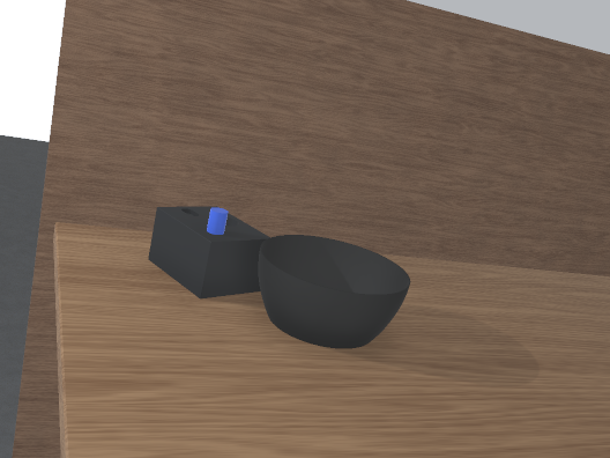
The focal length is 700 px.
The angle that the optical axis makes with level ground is 16°.
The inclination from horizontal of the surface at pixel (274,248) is 84°.
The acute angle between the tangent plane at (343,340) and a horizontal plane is 62°.
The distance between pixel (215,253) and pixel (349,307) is 193 mm.
